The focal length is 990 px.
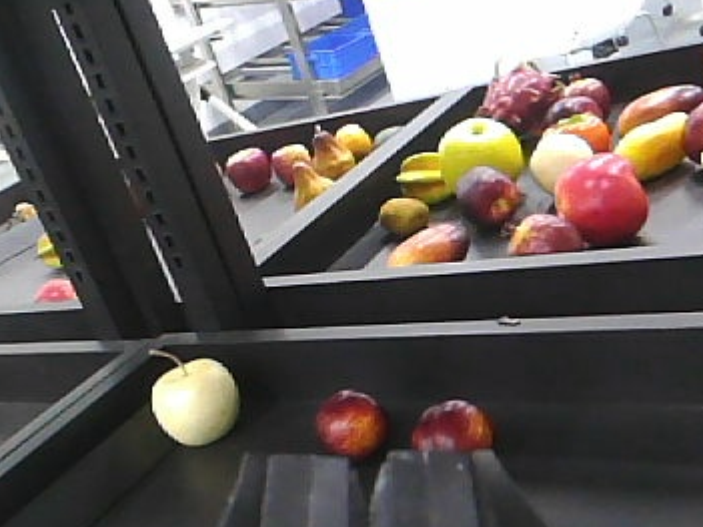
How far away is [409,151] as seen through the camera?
1.464 metres

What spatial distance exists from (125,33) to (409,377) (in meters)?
0.421

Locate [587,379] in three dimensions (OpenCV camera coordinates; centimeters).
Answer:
(19.0, 9.3, 79.7)

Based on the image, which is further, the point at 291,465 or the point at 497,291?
the point at 497,291

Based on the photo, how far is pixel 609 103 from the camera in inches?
56.05

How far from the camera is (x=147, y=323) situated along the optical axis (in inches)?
44.50

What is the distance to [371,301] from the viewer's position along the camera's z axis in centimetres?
101.7

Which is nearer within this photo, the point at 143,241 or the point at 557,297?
the point at 557,297

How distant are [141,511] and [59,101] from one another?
437mm

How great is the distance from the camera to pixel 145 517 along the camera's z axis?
0.866 meters

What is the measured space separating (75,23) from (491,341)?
1.572 ft

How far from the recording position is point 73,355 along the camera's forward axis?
112.0cm

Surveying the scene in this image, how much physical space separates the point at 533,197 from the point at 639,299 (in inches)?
16.37

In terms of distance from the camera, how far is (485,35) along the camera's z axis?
10.893 ft

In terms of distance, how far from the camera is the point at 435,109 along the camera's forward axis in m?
1.575

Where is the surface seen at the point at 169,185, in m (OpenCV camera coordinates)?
(-0.181, -0.078, 0.988)

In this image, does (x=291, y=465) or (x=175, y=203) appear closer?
(x=291, y=465)

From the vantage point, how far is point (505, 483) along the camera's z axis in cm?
10.7

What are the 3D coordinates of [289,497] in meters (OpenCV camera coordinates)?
(-0.007, 0.025, 0.106)

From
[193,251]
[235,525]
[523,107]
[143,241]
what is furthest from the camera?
[523,107]

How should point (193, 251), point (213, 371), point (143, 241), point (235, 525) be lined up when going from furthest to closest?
point (143, 241)
point (193, 251)
point (213, 371)
point (235, 525)

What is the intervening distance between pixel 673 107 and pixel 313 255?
502 mm

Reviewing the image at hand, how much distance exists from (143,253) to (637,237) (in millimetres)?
540
